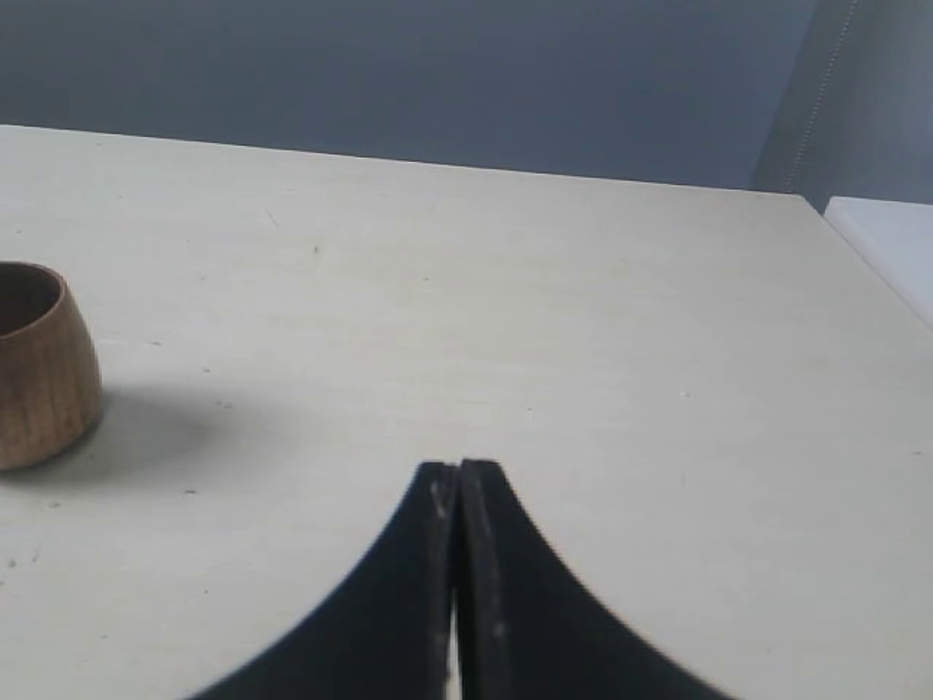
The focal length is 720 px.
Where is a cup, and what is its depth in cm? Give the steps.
Location: (44, 366)
Edge pixels: (51, 270), (51, 458)
Size in the image = 458 - 270 = 188 px
Real size: about 8.5 cm
Distance = focal length * real size / size in the image = 720 * 8.5 / 188 = 32.6 cm
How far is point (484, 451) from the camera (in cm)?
36.9
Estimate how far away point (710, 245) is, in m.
0.589
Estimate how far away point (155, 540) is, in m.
0.308
